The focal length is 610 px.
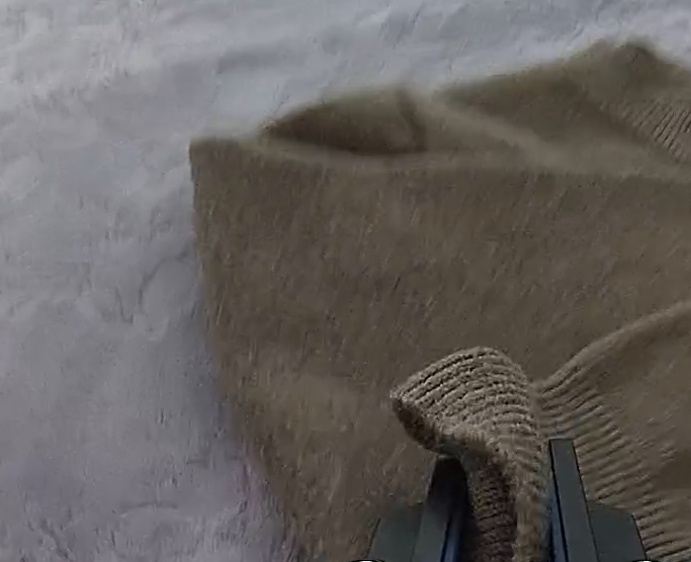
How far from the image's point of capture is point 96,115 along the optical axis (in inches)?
8.86

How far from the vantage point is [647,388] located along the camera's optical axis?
0.13m

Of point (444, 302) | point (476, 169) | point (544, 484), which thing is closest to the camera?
point (544, 484)

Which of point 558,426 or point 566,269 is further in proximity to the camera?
point 566,269

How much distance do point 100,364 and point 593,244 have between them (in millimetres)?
148

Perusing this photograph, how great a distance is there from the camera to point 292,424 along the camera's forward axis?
0.458 ft

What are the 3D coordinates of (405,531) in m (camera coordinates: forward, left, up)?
(0.089, -0.008, -0.039)

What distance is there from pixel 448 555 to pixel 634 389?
7.5 cm

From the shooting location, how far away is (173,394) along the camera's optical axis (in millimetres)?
159

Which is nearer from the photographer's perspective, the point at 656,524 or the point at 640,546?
the point at 640,546

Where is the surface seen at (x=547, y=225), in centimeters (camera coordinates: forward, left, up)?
(17.2, -5.9, 1.7)

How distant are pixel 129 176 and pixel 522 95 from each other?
0.14 meters

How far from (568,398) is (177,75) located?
19.5 cm

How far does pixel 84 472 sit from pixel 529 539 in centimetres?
11.4

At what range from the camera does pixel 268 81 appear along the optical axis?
0.765 feet

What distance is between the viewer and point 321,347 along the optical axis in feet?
0.50

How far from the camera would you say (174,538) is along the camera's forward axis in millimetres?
136

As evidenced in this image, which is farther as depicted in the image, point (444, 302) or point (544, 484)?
point (444, 302)

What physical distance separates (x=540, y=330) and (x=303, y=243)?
0.07m

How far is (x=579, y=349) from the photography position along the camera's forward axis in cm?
14.8

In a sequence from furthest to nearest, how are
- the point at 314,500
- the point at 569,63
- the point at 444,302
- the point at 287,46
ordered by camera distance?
the point at 287,46
the point at 569,63
the point at 444,302
the point at 314,500

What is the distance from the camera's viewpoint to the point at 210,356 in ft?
0.54

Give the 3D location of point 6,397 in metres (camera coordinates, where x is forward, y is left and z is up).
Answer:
(0.159, 0.103, -0.032)
